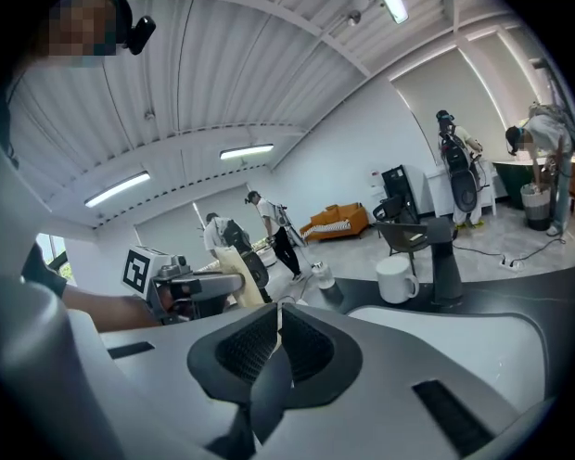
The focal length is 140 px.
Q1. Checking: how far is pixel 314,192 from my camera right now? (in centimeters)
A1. 354.0 centimeters

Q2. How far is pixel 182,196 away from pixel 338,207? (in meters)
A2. 3.967 meters

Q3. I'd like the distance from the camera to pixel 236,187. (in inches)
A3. 156.6 inches

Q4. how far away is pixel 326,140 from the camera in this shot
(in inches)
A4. 108.0 inches

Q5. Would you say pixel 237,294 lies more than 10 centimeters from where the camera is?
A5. yep

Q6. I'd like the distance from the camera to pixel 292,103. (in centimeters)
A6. 201.7 centimeters

